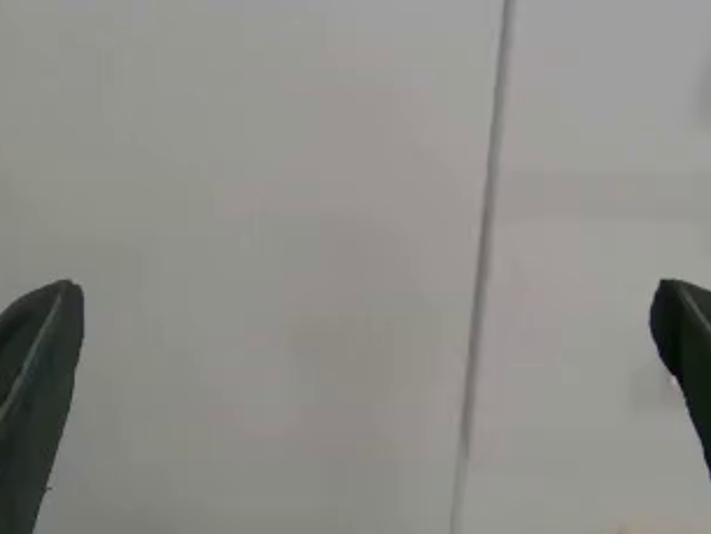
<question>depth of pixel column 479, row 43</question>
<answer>491 millimeters</answer>
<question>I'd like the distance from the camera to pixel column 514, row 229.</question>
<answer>557 millimeters</answer>
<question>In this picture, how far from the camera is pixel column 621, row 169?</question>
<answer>530 millimeters</answer>
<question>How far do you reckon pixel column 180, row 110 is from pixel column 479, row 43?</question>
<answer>199 millimeters</answer>
